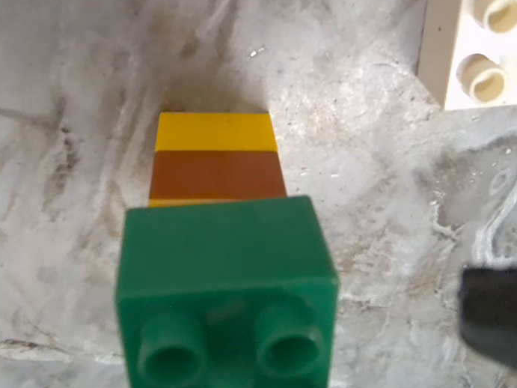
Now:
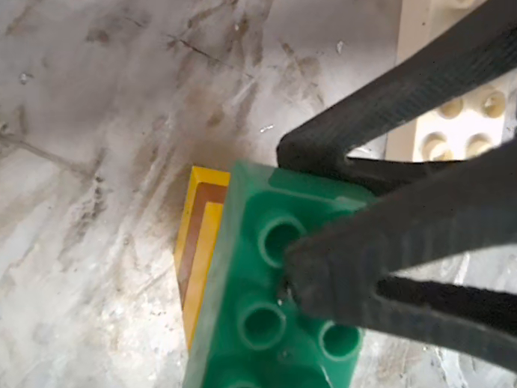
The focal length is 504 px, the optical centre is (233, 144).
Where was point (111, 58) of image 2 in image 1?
out of view
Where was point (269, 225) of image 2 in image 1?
moved
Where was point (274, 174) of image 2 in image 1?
moved
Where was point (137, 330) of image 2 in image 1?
hidden
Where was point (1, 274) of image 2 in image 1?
out of view
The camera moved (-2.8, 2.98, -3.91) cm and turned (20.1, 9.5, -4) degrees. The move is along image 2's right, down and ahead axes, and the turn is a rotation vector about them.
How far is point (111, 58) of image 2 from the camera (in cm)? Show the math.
Same point in image 1: out of view, so can't triangulate
Depth by eye ≈ 16.2 cm
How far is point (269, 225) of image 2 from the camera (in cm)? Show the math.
Same point in image 1: it moved, so can't triangulate
Depth by eye ≈ 9.3 cm
